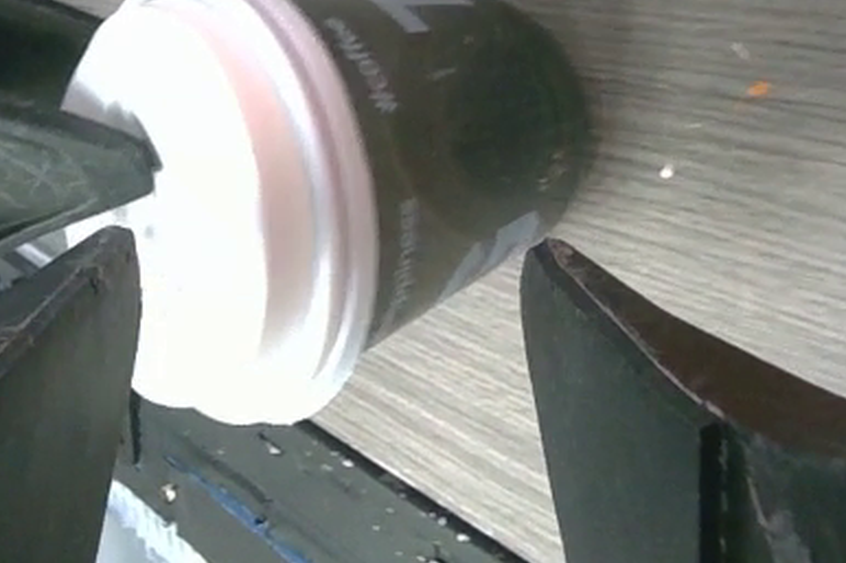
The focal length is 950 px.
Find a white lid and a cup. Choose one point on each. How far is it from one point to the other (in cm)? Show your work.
White lid: at (207, 73), depth ≈ 16.5 cm
Cup: at (362, 123), depth ≈ 16.6 cm
Gap in the image plane ≈ 2.8 cm
Depth gap = 16.6 - 16.5 = 0.1 cm
Total distance = √(gap in the image plane² + depth gap²) = √(2.8² + 0.1²) = 2.8 cm
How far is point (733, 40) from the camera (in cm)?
19.7
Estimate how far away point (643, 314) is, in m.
0.110
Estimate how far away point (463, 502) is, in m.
0.292
